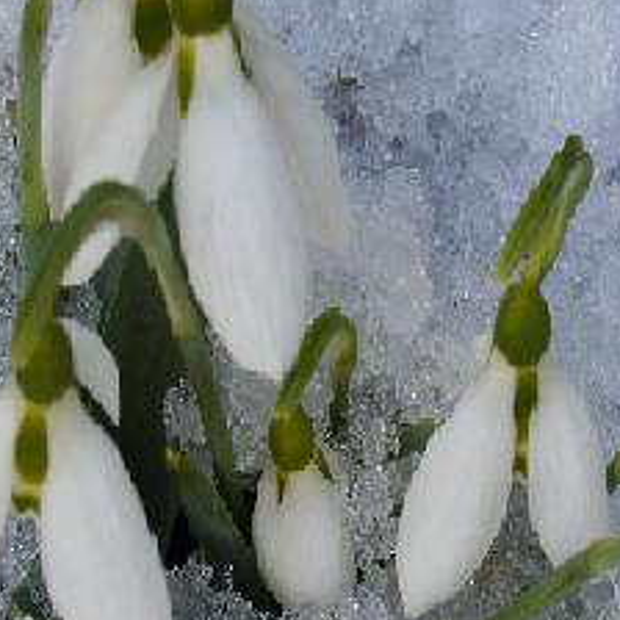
<question>Which has more distance from the camera: the narrow green leaf blade at (142, 380) or the white petal at (239, 217)?
A) the narrow green leaf blade
B) the white petal</question>
<answer>A)</answer>
<question>When you look at this photo, can you tell me which of the two, pixel (557, 70) or pixel (114, 571), is positioned farther away from the camera that took it?
A) pixel (114, 571)
B) pixel (557, 70)</question>
<answer>B)</answer>
<question>How far is pixel (139, 145) from where the picture was taken?
A) 0.21 m
B) 0.36 m
C) 0.64 m</question>
<answer>A)</answer>
<question>Let me know the depth of pixel (81, 582).
A) 0.11 m
B) 0.03 m
C) 0.20 m
D) 0.06 m</question>
<answer>C)</answer>
